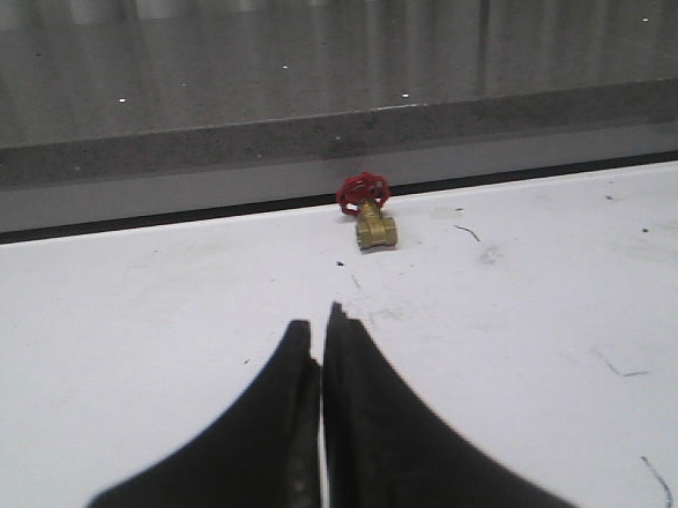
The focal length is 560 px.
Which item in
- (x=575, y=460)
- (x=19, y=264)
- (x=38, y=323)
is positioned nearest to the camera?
(x=575, y=460)

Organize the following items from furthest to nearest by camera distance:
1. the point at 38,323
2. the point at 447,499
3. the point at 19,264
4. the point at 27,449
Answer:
the point at 19,264, the point at 38,323, the point at 27,449, the point at 447,499

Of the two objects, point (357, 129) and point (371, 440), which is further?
point (357, 129)

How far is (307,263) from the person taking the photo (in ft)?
1.615

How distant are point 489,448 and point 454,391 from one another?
44 millimetres

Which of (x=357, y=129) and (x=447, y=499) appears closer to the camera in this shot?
(x=447, y=499)

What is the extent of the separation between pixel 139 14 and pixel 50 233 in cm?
67.3

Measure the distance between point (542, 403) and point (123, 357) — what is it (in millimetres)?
280

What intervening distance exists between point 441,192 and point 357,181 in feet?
0.358

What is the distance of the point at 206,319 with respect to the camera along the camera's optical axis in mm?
434

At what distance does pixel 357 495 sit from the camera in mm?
70

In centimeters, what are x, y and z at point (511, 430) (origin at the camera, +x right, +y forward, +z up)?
(9.9, 33.4, -10.1)

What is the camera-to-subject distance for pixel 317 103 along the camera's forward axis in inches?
22.43

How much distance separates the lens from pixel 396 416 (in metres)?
0.082

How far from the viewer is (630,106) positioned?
0.581 metres

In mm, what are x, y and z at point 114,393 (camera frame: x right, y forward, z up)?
(-146, 373, -90)

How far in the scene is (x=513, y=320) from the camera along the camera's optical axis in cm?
41.5

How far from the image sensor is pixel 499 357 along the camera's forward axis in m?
0.384

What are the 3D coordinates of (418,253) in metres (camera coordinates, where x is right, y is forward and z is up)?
(0.070, 0.497, 0.001)

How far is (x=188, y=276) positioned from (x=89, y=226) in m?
0.155

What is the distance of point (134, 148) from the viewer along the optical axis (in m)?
0.528

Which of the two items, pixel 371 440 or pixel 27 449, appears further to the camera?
pixel 27 449

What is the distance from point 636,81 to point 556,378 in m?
0.358
